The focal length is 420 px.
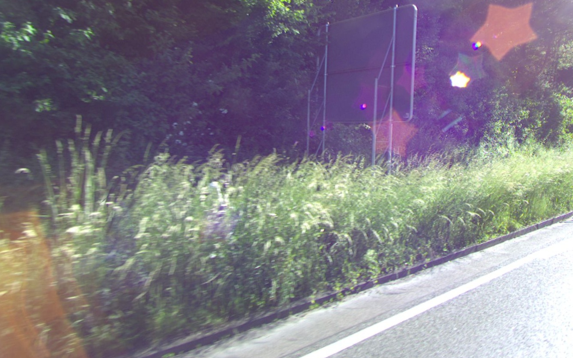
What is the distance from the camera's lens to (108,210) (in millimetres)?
4750

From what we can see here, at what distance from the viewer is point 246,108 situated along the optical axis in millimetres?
8076

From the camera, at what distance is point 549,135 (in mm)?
21787

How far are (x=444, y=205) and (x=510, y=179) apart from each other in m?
2.55

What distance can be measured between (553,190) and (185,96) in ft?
29.7

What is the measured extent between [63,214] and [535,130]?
22.2 m

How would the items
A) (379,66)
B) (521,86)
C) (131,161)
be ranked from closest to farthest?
(131,161) < (379,66) < (521,86)

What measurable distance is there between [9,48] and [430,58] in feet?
42.1

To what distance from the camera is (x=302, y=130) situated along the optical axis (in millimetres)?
8941

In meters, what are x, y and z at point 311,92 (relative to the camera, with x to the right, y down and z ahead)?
(0.56, -1.87, 9.46)

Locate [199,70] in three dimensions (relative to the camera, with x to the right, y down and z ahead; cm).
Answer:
(-181, -218, 868)

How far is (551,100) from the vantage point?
84.5ft

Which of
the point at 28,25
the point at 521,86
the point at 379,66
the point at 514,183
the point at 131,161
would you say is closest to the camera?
the point at 28,25

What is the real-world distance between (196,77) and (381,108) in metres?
3.68

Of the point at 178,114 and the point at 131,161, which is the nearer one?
the point at 131,161

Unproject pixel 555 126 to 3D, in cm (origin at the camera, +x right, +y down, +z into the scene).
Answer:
(1590, -301, 2544)

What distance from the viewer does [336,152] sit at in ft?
33.4

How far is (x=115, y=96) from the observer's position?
6.41m

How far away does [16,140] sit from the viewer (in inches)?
255

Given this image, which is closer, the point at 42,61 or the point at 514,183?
the point at 42,61

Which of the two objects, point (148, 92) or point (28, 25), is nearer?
point (28, 25)

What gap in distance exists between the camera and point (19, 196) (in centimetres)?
417

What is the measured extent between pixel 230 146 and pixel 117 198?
372 cm
